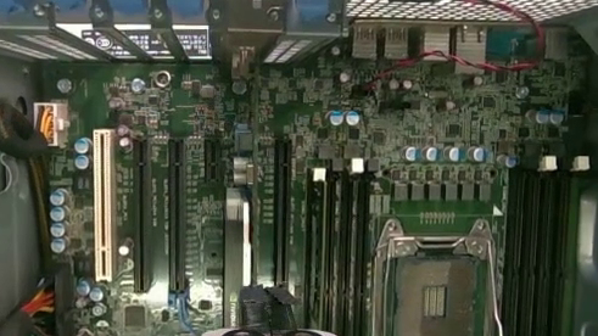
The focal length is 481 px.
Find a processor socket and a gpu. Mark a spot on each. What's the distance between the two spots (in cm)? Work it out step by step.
Processor socket: pixel (433, 299), depth ≈ 29.2 cm
Gpu: pixel (235, 244), depth ≈ 28.3 cm
Offset in the image plane ≈ 12.6 cm
Depth offset = 29.2 - 28.3 = 0.9 cm
Distance = sqrt(offset in the image plane^2 + depth offset^2) = sqrt(12.6^2 + 0.9^2) = 12.6 cm
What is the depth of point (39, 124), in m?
0.246
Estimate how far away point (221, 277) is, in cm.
28.6
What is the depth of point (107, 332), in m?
0.284
